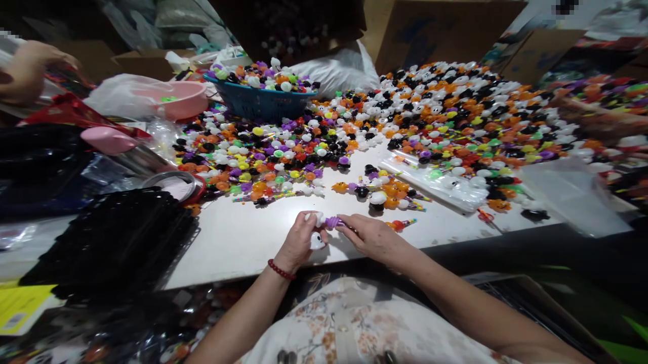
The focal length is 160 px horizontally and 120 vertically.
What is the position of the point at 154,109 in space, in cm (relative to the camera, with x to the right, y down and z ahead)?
(-61.5, -36.6, 60.0)

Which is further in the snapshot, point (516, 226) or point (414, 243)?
point (516, 226)

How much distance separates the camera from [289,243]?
0.29m

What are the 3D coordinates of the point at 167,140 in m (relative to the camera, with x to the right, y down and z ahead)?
(-0.525, -0.196, 0.557)

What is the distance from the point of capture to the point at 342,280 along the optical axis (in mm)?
357

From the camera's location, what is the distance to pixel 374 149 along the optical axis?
0.64 metres

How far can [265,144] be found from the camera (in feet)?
1.74

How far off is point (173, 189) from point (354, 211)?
1.710 feet

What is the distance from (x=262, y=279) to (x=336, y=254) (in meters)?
0.17

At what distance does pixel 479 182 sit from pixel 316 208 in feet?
1.55

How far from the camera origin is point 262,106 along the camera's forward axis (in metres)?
0.52

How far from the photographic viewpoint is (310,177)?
1.553 ft

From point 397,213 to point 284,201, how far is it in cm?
32.1

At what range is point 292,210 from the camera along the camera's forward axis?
1.440 ft

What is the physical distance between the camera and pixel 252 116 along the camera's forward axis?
560 millimetres

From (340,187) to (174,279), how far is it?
1.502 feet

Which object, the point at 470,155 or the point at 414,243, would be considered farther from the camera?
the point at 470,155

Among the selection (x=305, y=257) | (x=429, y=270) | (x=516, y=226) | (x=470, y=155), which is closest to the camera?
(x=429, y=270)

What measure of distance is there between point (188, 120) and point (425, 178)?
1.01 m

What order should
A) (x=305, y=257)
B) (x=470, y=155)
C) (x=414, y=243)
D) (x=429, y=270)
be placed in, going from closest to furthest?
1. (x=429, y=270)
2. (x=305, y=257)
3. (x=414, y=243)
4. (x=470, y=155)

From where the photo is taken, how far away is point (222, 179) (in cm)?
46.3

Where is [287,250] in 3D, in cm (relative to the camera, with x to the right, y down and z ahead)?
(-5.6, 16.0, 28.3)
